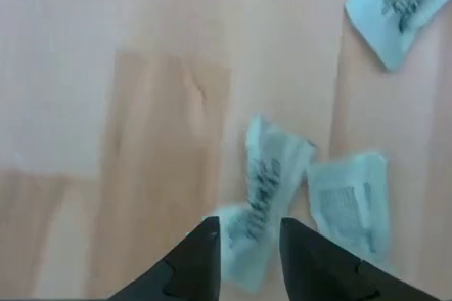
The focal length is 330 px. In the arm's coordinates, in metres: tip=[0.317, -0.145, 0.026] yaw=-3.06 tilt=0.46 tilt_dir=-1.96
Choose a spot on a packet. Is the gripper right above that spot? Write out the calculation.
Packet: at (259, 196)
Where the gripper would land: (240, 227)
Gap right in the image ≈ 0.007 m
Gap up in the image ≈ 0.012 m
Image right, in the arm's axes = (cos(yaw), sin(yaw)) = (cos(-3.06), sin(-3.06)) = (-0.997, -0.082)
Image up, in the arm's axes = (-sin(yaw), cos(yaw)) = (0.082, -0.997)
Move = gap right × image right + gap up × image up = 0.007 × (-0.997, -0.082) + 0.012 × (0.082, -0.997) = (-0.006, -0.013) m
Target = tip + move = (0.317, -0.145) + (-0.006, -0.013) = (0.311, -0.158) m
Distance to move = √((-0.006)² + (-0.013)²) = 0.014 m
Lined up (within 0.02 m)? 0.014 < 0.02, so yes
